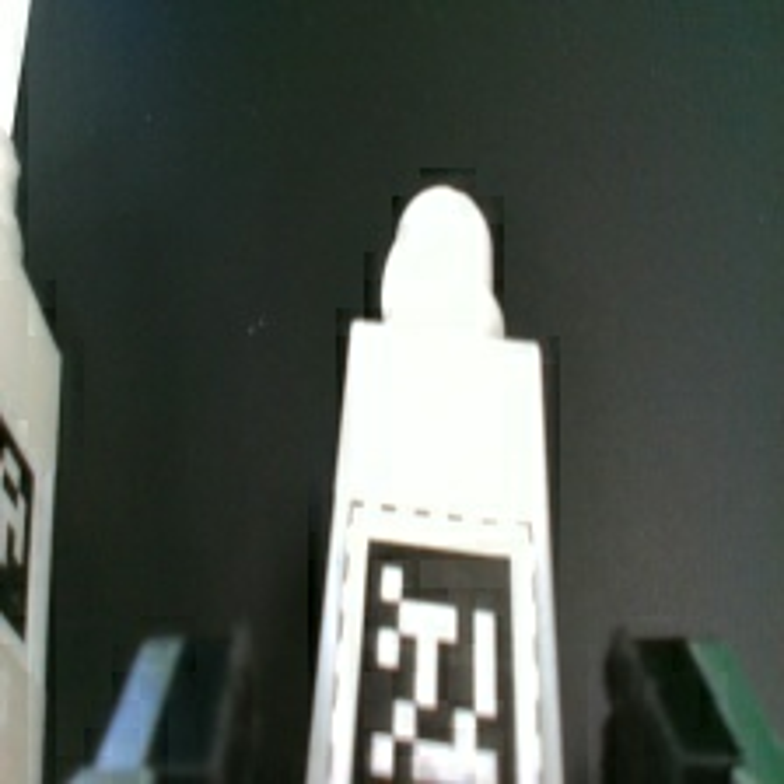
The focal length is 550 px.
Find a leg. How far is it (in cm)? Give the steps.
Location: (439, 456)
Opposite edges: (337, 484), (547, 484)
Span in the image = 547 - 337 = 210 px
True span: about 3.0 cm
Depth = focal length * true span / span in the image = 550 * 3.0 / 210 = 7.9 cm
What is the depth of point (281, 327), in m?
0.13
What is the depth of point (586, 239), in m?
0.14
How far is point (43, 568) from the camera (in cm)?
10.4
